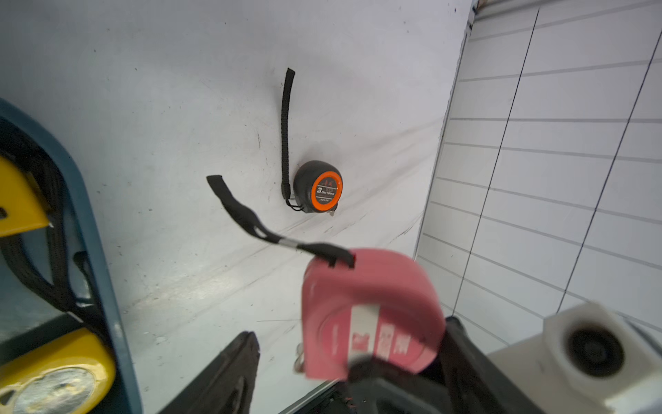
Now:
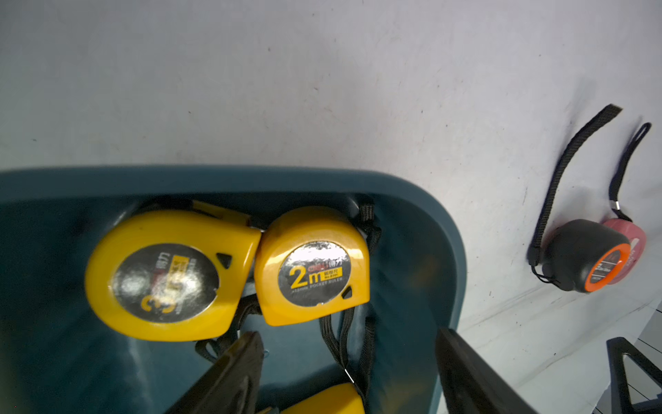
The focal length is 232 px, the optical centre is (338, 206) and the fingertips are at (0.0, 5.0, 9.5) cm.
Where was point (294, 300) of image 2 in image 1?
out of view
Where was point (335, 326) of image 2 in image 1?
[46, 270]
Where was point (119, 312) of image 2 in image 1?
out of view
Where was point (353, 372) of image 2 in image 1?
[85, 315]
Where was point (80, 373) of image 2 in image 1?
out of view
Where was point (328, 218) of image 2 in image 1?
out of view
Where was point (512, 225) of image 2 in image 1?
[256, 166]
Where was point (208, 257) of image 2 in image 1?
out of view
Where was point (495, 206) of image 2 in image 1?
[228, 149]
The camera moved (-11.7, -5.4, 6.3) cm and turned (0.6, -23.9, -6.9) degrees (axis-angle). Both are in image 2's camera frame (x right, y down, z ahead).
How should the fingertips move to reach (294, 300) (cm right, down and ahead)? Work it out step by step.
Match in image 1: out of view, so can't triangulate
Depth by eye: about 11.0 cm
Right of the camera: about -2.1 cm
Down from the camera: about 4.2 cm
Offset = (right, down, depth) - fingertips = (-2.1, 4.2, 11.0) - (0.0, 5.0, 9.5) = (-2.1, -0.8, 1.5) cm
Between the fingers? no
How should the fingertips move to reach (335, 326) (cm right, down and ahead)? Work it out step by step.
Match in image 1: (46, 270)
Lens distortion: small
With the camera's turn undone = (46, 270) rotated by (-0.6, 23.9, 6.9) degrees = (213, 233)
Disparity in x = 213 - 335 = -122 px
Pixels from centre = 213 - 338 = -125 px
Depth = (focal length * move right - pixels from centre * move ahead) / disparity = (232 * (-11.7) - (-125) * 6.3) / (-122) = (-2714.4 - (-787.5)) / (-122) = -1926.9 / (-122) = 15.8 cm
Right of the camera: about -0.2 cm
Down from the camera: about 7.6 cm
Offset = (right, down, depth) - fingertips = (-0.2, 7.6, 15.8) - (0.0, 5.0, 9.5) = (-0.2, 2.6, 6.3) cm
Between the fingers? no
